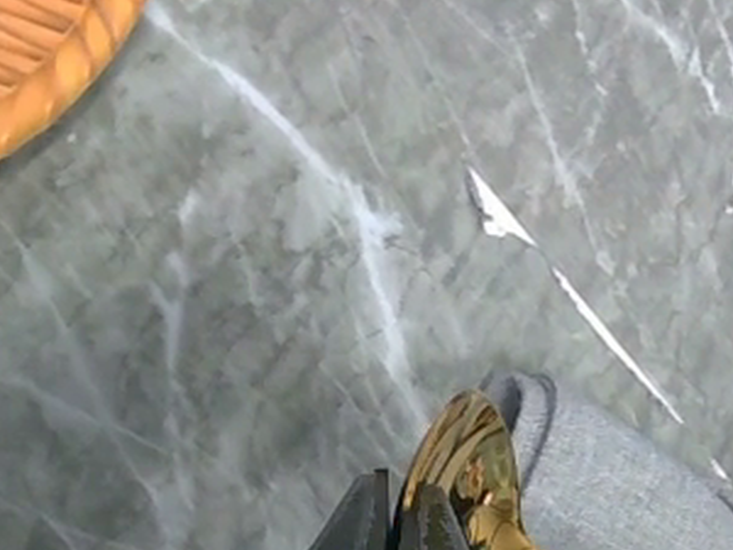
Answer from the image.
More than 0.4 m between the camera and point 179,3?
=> No
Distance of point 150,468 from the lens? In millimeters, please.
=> 213 mm or so.
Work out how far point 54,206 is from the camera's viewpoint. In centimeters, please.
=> I'd estimate 21.7 cm.
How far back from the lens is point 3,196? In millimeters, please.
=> Point 3,196 sits about 213 mm away.
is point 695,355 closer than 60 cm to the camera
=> Yes
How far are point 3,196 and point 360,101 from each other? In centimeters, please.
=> About 9.1 cm apart.
